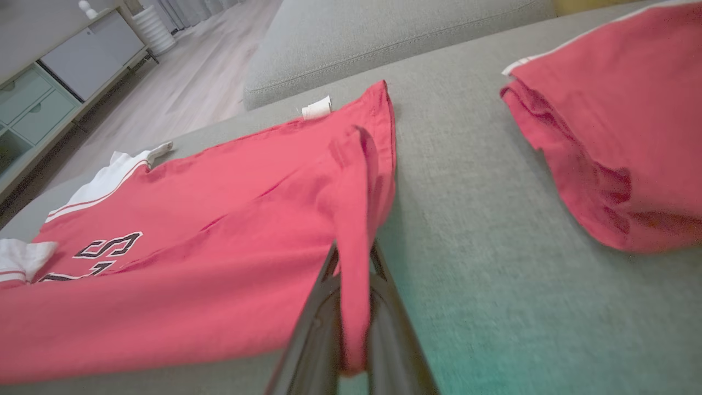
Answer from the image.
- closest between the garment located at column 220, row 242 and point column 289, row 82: the garment located at column 220, row 242
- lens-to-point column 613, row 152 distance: 4.3 in
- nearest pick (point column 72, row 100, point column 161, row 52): point column 72, row 100
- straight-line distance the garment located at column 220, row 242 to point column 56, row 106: 93.3 in
